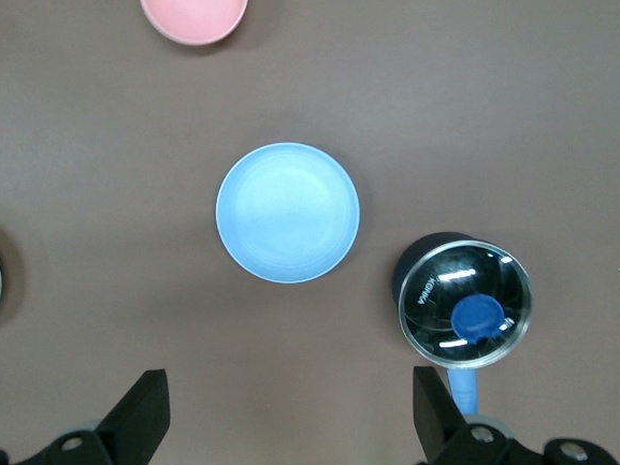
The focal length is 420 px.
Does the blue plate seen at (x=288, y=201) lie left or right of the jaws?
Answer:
left
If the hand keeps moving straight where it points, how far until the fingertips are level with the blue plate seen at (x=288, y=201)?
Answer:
43.6 centimeters
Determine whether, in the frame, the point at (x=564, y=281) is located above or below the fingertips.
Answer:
above
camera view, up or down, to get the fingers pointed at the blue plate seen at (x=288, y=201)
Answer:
up
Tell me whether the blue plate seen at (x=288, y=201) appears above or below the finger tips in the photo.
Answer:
above
